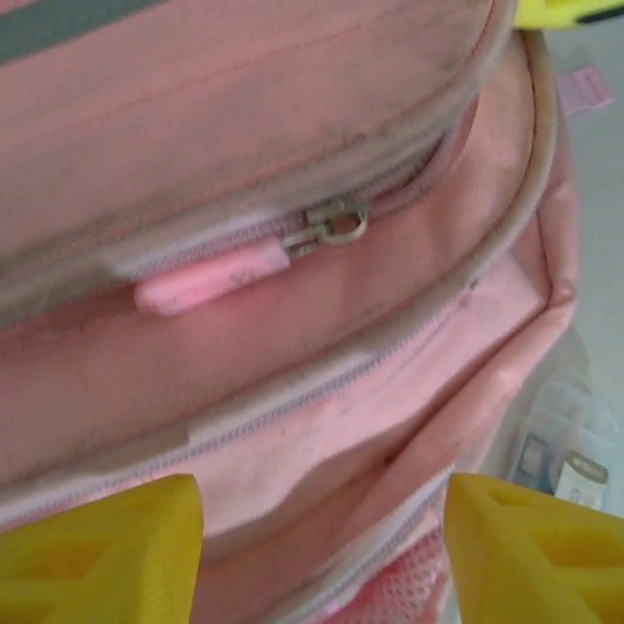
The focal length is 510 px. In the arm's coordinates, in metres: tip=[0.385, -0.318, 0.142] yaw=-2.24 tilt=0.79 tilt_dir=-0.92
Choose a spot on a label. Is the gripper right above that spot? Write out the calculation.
Label: at (583, 481)
Where the gripper would land: (253, 488)
Gap right in the picture ≈ 0.153 m
Gap up in the picture ≈ 0.000 m
Picture right, in the arm's axes = (cos(yaw), sin(yaw)) = (cos(-2.24), sin(-2.24)) = (-0.620, -0.784)
Picture up, in the arm's axes = (-sin(yaw), cos(yaw)) = (0.784, -0.620)
Move = gap right · picture right + gap up · picture up = 0.153 · (-0.620, -0.784) + 0.000 · (0.784, -0.620) = (-0.095, -0.120) m
Target = tip + move = (0.385, -0.318) + (-0.095, -0.120) = (0.290, -0.438) m
Length of the move = √((-0.095)² + (-0.120)²) = 0.153 m
Lined up (within 0.02 m)? 0.153 ≥ 0.02, so no
